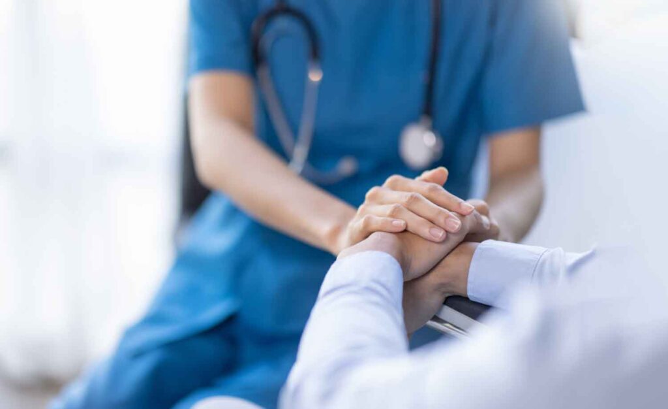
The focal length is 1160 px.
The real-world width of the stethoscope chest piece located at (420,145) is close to 5 cm.
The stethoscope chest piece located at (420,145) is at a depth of 136 cm.
